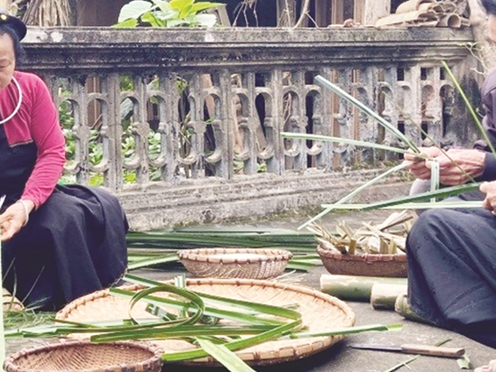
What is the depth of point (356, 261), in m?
4.156
